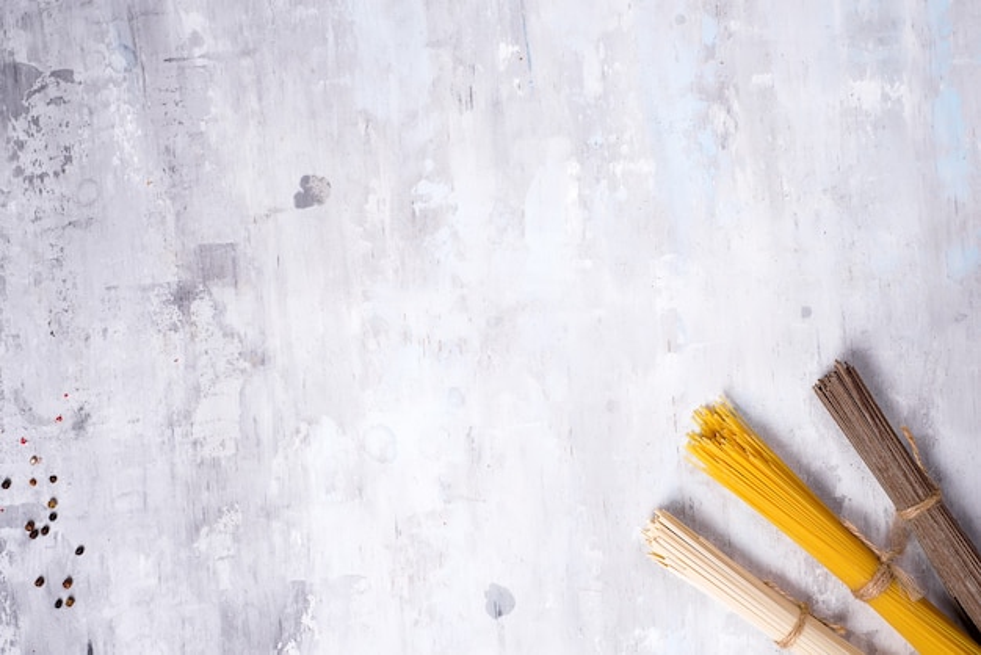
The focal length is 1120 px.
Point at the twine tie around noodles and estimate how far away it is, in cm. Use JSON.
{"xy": [886, 566], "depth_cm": 60.6}
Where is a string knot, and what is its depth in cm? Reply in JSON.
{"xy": [800, 621], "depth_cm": 60.4}
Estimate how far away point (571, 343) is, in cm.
63.2
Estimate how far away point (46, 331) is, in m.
0.645
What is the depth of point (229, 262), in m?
0.639
